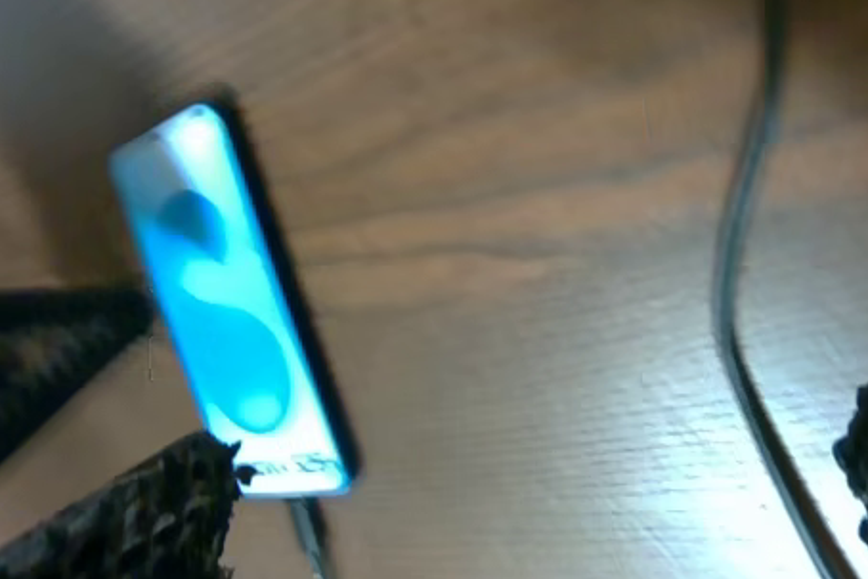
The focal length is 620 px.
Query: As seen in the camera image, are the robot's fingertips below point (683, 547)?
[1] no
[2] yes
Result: [1] no
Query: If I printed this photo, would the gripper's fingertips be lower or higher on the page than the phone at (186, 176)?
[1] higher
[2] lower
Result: [2] lower
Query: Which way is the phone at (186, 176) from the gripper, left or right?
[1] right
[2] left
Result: [2] left
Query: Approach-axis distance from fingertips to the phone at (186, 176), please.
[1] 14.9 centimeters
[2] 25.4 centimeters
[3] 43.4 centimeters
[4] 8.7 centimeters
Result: [1] 14.9 centimeters
